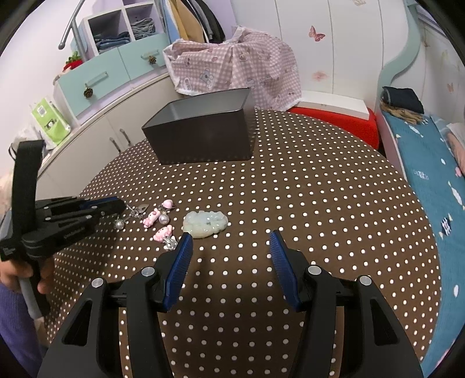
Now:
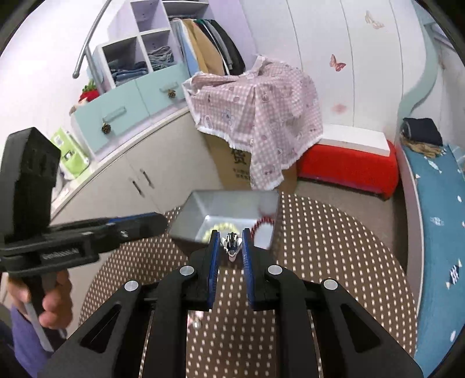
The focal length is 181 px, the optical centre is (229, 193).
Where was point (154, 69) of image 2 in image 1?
[136, 38]
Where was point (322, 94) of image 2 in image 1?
[301, 63]
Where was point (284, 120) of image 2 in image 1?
[262, 80]
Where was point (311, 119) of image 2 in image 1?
[289, 83]
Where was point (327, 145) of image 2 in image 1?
[306, 108]
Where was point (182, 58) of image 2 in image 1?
[164, 28]
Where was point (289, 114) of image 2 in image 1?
[266, 75]
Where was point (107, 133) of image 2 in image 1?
[89, 97]
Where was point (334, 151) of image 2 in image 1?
[313, 113]
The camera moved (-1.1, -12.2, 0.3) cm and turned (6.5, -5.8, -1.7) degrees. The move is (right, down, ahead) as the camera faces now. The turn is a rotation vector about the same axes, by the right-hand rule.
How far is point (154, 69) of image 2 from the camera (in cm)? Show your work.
Same point in image 1: (136, 38)
Lens distortion: too large to triangulate
Depth ≈ 80.0 cm
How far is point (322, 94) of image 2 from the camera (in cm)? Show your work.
Same point in image 1: (301, 63)
Lens distortion: too large to triangulate
Depth ≈ 107.3 cm
